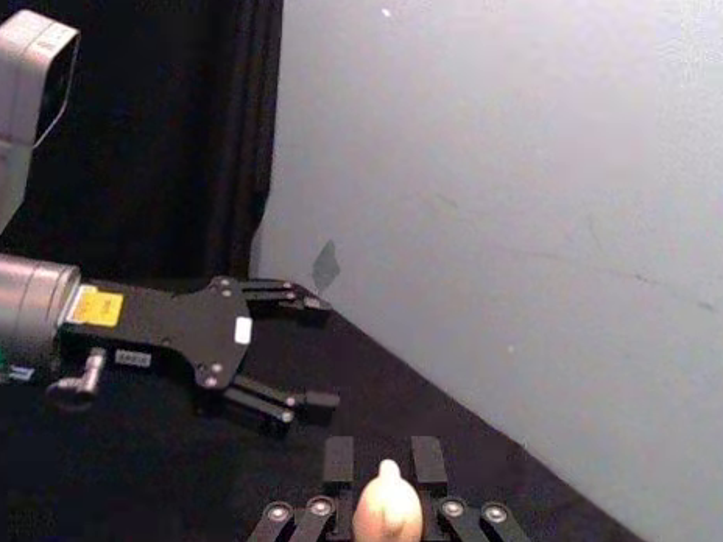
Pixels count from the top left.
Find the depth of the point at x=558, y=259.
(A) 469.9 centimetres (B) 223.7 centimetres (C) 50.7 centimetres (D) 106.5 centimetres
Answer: C
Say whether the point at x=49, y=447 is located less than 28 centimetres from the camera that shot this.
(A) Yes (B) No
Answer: B
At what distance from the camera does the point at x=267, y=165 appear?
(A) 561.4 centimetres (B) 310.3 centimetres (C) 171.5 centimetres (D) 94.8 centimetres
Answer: D
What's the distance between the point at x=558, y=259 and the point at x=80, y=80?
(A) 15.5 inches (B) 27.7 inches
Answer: B
